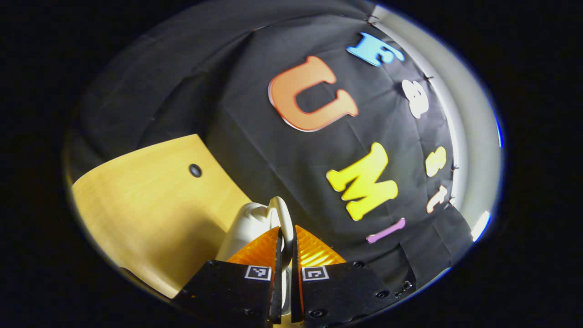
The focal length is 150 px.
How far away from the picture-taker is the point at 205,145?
19.29 inches

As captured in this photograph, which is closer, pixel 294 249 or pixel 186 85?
pixel 294 249

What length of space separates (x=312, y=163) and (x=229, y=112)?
0.367m

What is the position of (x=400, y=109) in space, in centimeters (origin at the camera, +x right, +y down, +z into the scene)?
(47.6, -27.6, 44.8)

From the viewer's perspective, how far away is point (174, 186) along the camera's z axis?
0.890 feet

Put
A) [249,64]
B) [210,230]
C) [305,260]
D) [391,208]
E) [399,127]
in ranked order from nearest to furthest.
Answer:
[305,260], [210,230], [249,64], [399,127], [391,208]

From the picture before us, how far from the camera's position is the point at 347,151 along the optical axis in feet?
1.695

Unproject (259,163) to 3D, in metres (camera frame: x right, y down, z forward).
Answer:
(-0.114, -0.008, 0.522)

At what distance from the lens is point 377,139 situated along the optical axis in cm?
49.8

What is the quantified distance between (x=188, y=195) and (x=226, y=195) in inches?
6.55

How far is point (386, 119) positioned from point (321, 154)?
0.328 meters

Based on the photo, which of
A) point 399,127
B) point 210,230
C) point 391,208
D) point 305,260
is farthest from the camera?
point 391,208

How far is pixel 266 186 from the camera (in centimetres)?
55.8

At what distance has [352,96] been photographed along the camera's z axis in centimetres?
45.0

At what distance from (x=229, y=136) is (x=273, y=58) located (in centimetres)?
36.8

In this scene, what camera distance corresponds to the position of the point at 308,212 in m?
0.605

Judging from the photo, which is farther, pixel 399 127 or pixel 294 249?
pixel 399 127

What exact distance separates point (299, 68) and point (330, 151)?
370mm

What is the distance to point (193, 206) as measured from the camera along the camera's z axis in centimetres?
30.0

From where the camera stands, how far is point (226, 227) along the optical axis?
14.24 inches

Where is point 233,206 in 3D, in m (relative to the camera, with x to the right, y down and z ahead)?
(-0.201, 0.161, 0.460)

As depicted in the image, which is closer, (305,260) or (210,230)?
(305,260)

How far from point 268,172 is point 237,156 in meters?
0.137
